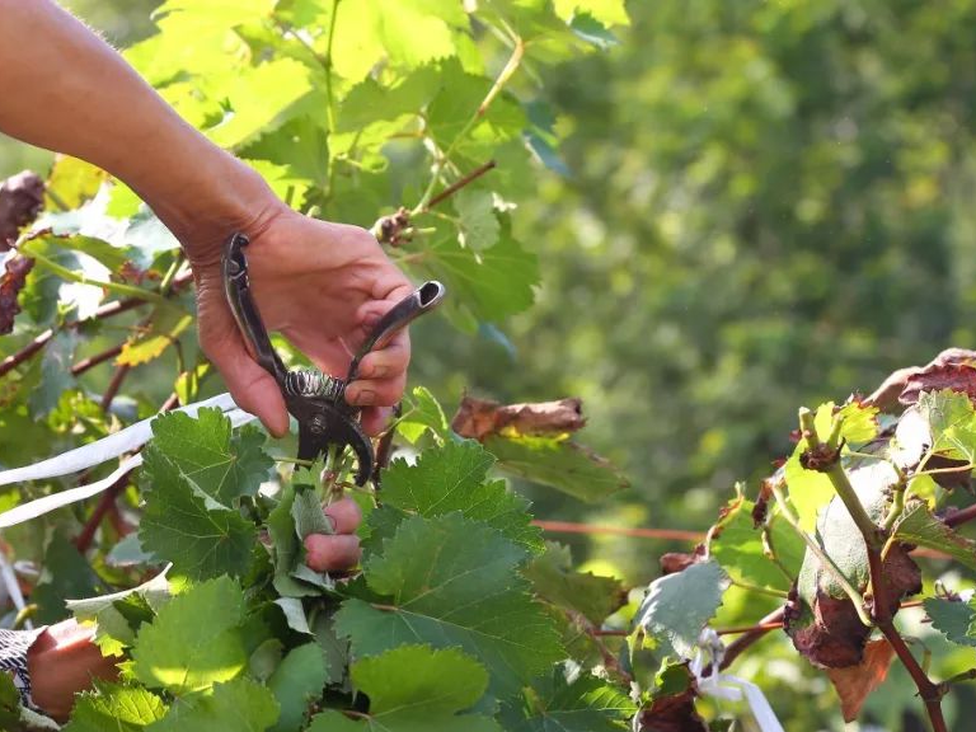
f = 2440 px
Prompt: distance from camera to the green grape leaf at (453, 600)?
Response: about 1.64 m

